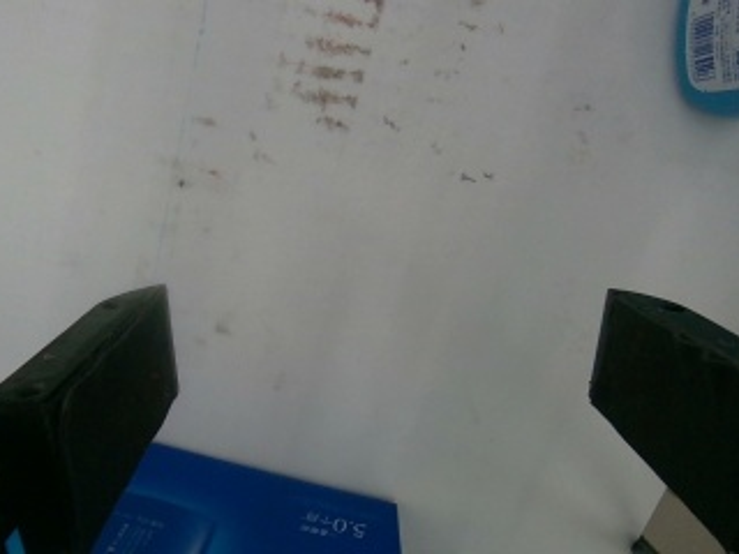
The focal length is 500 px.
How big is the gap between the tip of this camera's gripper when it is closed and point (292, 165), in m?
0.143

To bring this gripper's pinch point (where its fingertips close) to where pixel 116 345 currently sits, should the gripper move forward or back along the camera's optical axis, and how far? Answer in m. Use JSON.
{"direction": "back", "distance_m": 0.042}

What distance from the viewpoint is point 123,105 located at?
228 mm

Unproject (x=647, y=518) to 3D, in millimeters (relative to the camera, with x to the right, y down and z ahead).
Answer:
(156, 136, 293)

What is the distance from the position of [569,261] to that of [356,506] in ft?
0.555

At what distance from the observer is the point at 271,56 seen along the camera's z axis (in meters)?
0.226

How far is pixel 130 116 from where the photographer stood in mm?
230

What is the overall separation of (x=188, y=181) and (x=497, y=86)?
0.151 meters

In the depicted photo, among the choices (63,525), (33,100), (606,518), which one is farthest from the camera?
(606,518)

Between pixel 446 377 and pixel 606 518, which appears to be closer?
pixel 446 377

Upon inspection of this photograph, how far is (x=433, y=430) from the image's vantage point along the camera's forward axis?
27.4 cm

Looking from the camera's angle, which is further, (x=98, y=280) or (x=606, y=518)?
(x=606, y=518)

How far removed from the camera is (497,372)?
26.7 centimetres

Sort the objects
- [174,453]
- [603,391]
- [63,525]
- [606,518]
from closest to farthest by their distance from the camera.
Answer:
[63,525]
[603,391]
[174,453]
[606,518]

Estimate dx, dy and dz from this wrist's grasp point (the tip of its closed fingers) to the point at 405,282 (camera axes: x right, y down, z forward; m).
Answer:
(0.016, -0.005, 0.139)

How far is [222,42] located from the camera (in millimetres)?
223

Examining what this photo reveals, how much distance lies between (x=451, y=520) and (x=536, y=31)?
0.842 feet

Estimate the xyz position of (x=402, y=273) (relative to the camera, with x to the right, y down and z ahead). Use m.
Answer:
(0.016, -0.002, 0.252)

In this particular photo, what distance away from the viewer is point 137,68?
0.737 feet

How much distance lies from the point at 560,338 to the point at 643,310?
0.617 feet

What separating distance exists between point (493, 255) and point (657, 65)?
0.360 feet

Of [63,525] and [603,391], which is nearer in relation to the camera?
[63,525]

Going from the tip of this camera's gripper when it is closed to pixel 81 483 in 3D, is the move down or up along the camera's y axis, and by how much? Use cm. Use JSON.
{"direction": "down", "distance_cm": 1.9}

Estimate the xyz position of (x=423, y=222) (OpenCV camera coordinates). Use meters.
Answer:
(0.026, -0.026, 0.246)

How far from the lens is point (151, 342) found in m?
0.084

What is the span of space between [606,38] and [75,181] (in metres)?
0.256

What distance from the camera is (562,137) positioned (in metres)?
0.239
